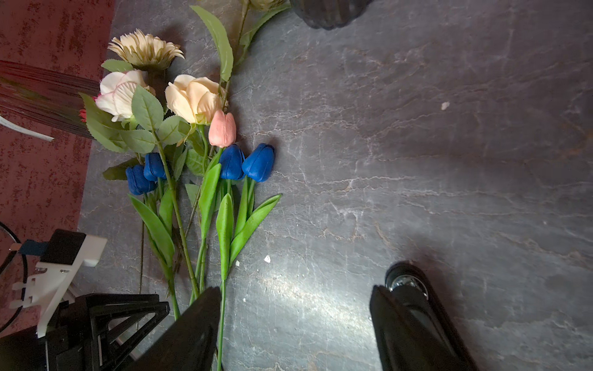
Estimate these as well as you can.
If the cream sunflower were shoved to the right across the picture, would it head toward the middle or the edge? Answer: the middle
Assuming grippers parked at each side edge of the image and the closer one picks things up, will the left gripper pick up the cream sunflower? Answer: yes
